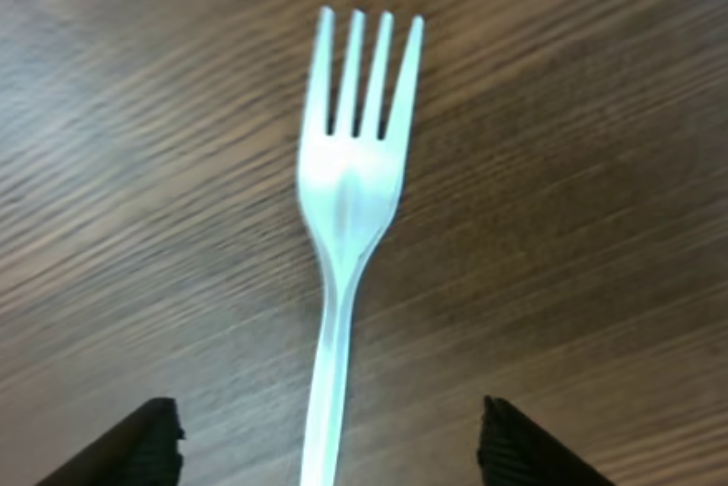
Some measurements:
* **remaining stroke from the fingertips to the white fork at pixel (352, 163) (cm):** 5.9
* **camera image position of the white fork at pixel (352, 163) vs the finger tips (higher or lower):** higher
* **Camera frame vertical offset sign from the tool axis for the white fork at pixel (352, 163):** up
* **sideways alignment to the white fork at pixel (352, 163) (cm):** right: 0.6
